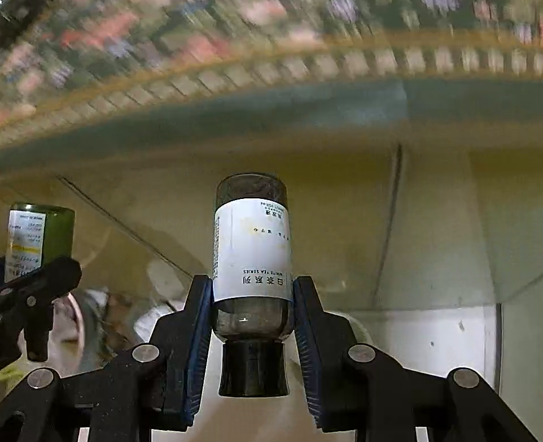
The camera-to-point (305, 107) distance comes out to 17.4cm.
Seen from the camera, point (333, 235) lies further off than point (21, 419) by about 33.5cm.
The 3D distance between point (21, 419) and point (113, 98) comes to 21.7cm.
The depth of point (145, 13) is 27.0cm.
